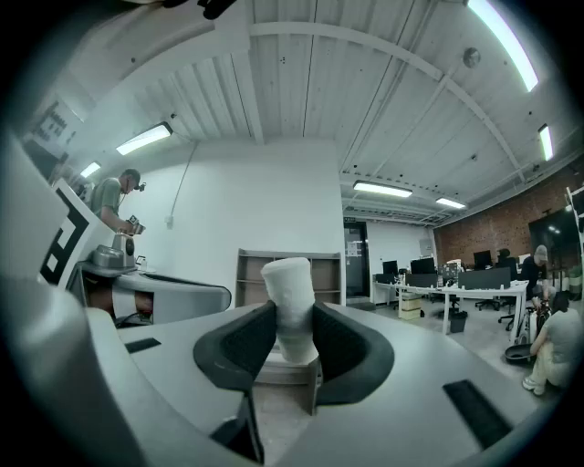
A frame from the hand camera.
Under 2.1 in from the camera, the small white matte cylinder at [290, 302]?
no
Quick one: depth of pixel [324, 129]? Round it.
155 cm
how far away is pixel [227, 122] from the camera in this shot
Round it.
142 cm
